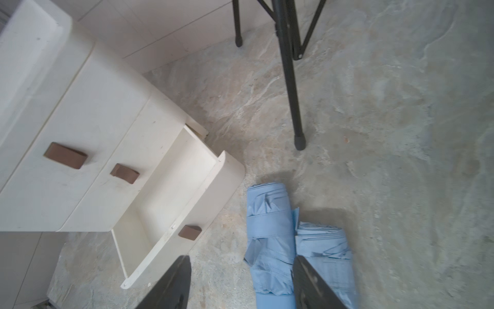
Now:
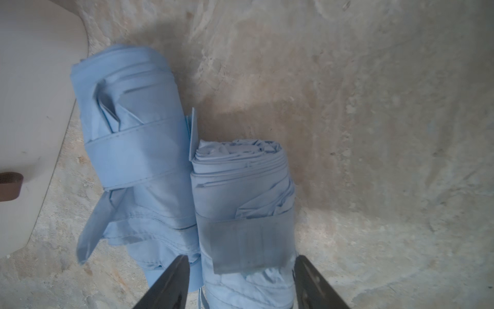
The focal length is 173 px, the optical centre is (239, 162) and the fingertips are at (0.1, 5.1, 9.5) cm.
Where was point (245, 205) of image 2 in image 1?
[327, 251]
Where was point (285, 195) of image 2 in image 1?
[346, 250]
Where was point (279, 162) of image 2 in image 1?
[341, 233]
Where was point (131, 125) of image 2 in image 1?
[275, 210]
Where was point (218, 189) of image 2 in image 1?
[313, 241]
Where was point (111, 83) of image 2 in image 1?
[269, 194]
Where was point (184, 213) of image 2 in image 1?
[291, 255]
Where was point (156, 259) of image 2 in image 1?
[269, 286]
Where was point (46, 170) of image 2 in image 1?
[204, 229]
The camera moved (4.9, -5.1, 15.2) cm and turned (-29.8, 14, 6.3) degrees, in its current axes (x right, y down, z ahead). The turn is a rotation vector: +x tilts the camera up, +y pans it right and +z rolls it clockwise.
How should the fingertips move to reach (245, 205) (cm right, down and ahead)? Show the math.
Same point in image 1: (327, 251)
Lens distortion: small, but non-square pixels can throw off triangulation
Depth by eye: about 9.5 cm
Right of the camera: about 0.3 cm
Down from the camera: about 2.2 cm
Offset = (right, down, depth) - fingertips = (0.3, 2.2, 9.5) - (0.1, 5.1, 9.5) = (0.2, -2.9, 0.0) cm
Between the fingers? no
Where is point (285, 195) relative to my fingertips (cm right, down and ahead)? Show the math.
Same point in image 1: (346, 250)
Lens distortion: small, but non-square pixels can throw off triangulation
Depth by eye: about 9.8 cm
Right of the camera: about 2.6 cm
Down from the camera: about 1.7 cm
Offset = (right, down, depth) - fingertips = (2.6, 1.7, 9.8) - (0.1, 5.1, 9.5) = (2.5, -3.4, 0.3) cm
Between the fingers? no
